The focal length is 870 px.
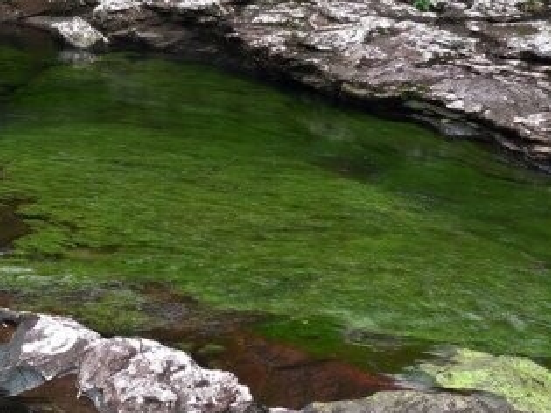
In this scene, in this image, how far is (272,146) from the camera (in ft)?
36.7

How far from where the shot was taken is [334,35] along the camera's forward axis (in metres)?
13.7

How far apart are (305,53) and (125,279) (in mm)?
7518

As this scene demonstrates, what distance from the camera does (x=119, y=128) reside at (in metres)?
11.5

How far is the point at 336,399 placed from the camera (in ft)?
18.0

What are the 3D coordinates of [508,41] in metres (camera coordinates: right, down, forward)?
(3.44, -2.46, 12.92)

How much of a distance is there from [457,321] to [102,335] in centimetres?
270

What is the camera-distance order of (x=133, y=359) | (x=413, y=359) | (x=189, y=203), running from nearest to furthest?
(x=133, y=359) → (x=413, y=359) → (x=189, y=203)

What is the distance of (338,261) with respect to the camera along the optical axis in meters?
7.68

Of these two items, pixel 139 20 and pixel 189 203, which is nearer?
pixel 189 203

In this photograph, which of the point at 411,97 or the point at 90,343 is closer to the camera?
the point at 90,343

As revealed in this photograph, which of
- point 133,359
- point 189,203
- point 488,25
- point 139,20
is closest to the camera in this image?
point 133,359

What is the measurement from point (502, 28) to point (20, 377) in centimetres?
1022

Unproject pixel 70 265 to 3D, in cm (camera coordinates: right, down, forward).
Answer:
(-173, 49, 725)

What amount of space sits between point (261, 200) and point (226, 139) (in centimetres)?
239

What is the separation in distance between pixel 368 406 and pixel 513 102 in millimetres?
7494

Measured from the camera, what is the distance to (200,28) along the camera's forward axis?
15.8 m

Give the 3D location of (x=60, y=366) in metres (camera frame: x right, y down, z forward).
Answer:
(-1.33, 0.99, 5.35)

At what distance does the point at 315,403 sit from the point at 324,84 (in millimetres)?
8674

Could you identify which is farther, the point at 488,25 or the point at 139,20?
the point at 139,20

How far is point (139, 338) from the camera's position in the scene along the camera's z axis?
5.52m

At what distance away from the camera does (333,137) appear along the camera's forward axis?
1189 cm

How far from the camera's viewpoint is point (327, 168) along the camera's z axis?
10.5 metres
